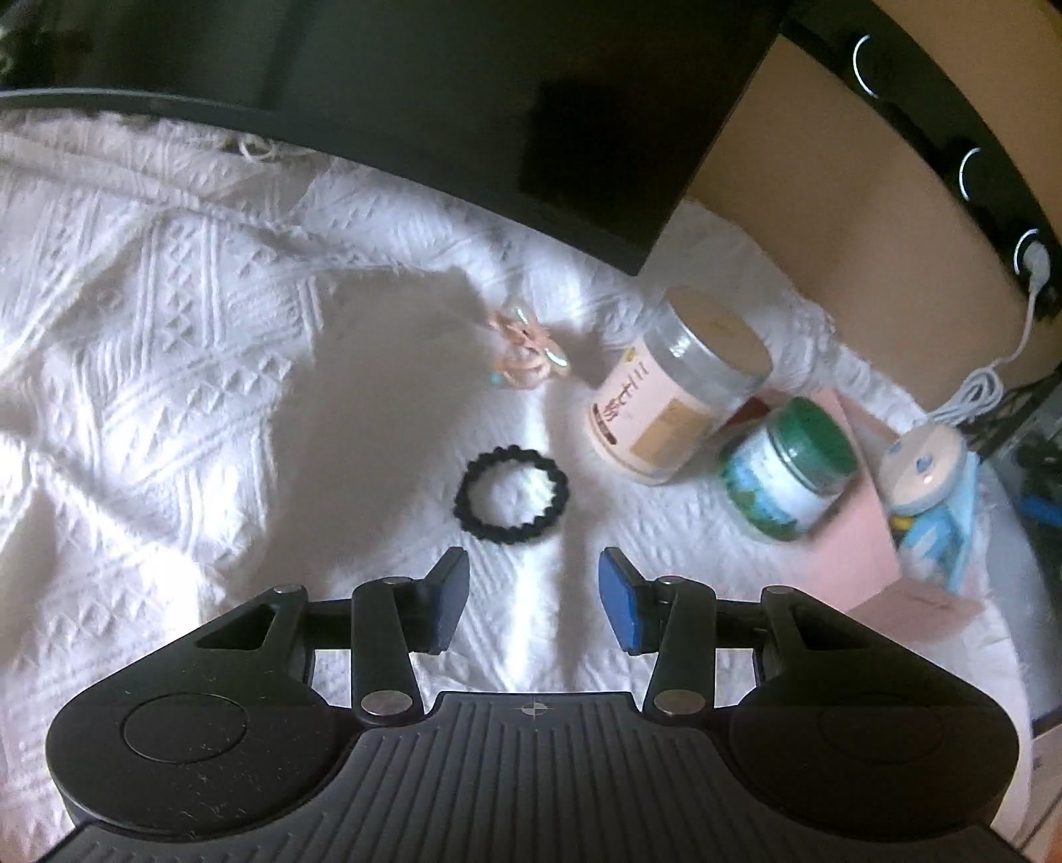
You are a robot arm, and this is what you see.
Cutting the photo along a vertical line between the black scrunchie seen at 473,526 and the green-lid jar seen at 794,465, which half, right or left, would the green-lid jar seen at 794,465 end up in? -> Right
If you stood in front of the camera, facing it, which way, left or right, would you turn your head to look straight at the white textured cloth seen at 245,360? -> Right
If you scanned the image starting at its left edge, which would you reach last, the green-lid jar seen at 794,465 or the black scrunchie seen at 473,526? -> The green-lid jar
